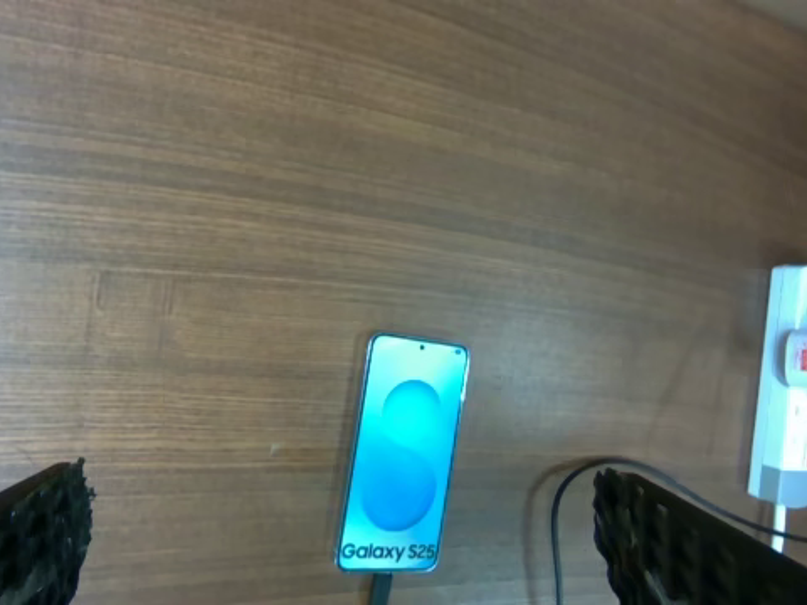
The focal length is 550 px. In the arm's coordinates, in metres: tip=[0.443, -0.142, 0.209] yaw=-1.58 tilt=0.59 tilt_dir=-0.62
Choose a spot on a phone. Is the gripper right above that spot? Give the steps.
Phone: pixel (414, 368)
Spot straight below the gripper: (208, 368)
Error right in the image ≈ 0.124 m
Error up in the image ≈ -0.002 m
Image right, in the arm's axes = (cos(yaw), sin(yaw)) = (cos(-1.58), sin(-1.58)) = (-0.009, -1.000)
Image up, in the arm's axes = (-sin(yaw), cos(yaw)) = (1.000, -0.009)
Move = error right · image right + error up · image up = 0.124 · (-0.009, -1.000) + (-0.002) · (1.000, -0.009) = (-0.003, -0.124) m
Goal = tip + move = (0.443, -0.142) + (-0.003, -0.124) = (0.440, -0.266) m
Length of the move = √((-0.003)² + (-0.124)²) = 0.124 m
Lined up (within 0.02 m)? 0.124 ≥ 0.02, so no
